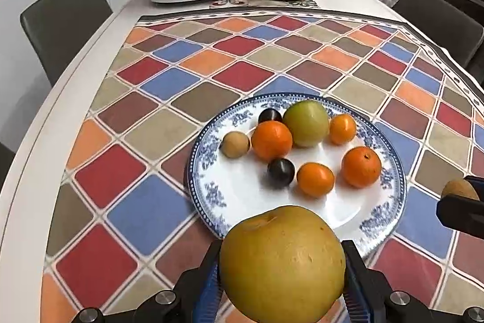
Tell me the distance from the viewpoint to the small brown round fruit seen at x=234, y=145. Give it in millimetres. 261 millimetres.
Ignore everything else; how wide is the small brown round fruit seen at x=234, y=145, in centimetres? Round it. 3 centimetres.
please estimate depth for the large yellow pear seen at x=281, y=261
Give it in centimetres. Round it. 8 centimetres.
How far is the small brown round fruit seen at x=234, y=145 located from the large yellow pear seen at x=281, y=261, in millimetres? 191 millimetres.
